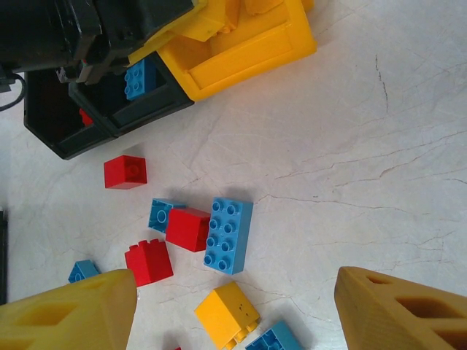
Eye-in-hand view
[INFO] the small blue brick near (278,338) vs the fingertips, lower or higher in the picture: Lower
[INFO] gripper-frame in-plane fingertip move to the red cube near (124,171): Left by 121 mm, then down by 64 mm
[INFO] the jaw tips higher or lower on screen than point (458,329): Higher
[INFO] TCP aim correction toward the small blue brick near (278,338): Right by 34 mm, then down by 132 mm
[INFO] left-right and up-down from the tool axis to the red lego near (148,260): Left by 85 mm, then down by 133 mm
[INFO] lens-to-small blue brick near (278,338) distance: 214 mm
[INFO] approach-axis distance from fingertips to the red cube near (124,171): 221 mm
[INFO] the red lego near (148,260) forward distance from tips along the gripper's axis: 154 mm
